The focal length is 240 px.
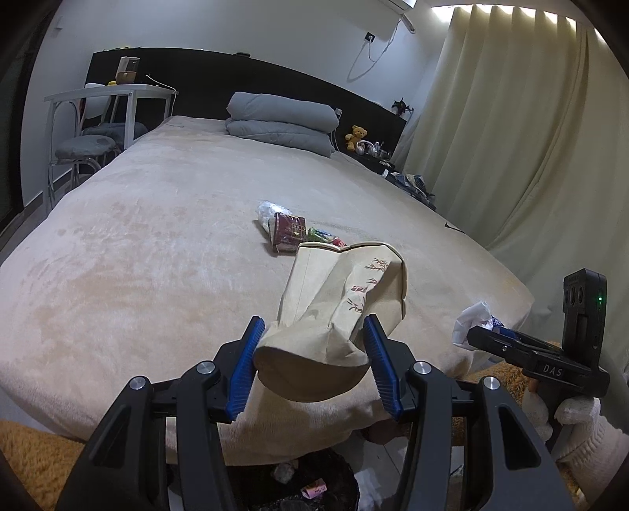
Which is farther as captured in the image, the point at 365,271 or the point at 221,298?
the point at 221,298

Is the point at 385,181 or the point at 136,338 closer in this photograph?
the point at 136,338

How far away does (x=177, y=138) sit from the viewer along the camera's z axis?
775mm

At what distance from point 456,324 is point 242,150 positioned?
0.954 metres

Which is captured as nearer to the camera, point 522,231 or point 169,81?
point 522,231

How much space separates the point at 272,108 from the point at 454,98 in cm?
152.8

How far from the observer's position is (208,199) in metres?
0.390

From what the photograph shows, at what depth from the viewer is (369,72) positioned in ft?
5.704

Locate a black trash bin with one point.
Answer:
[298, 483]

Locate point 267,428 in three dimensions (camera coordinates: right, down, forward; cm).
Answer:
(-4.1, 14.2, 17.1)

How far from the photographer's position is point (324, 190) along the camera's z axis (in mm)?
683

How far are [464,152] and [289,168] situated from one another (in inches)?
59.07

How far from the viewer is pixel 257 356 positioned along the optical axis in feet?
0.314

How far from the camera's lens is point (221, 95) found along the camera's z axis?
1.442 m

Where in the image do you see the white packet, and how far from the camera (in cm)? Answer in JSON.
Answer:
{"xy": [471, 318], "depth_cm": 18.9}

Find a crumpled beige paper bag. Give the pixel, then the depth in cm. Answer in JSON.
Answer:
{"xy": [346, 298], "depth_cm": 10.4}

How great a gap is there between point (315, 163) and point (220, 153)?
452 mm

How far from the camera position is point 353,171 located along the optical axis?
1275 mm

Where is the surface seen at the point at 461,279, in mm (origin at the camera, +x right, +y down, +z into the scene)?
(360, 41, 526)

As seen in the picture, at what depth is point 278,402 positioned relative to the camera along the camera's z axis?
0.184 m
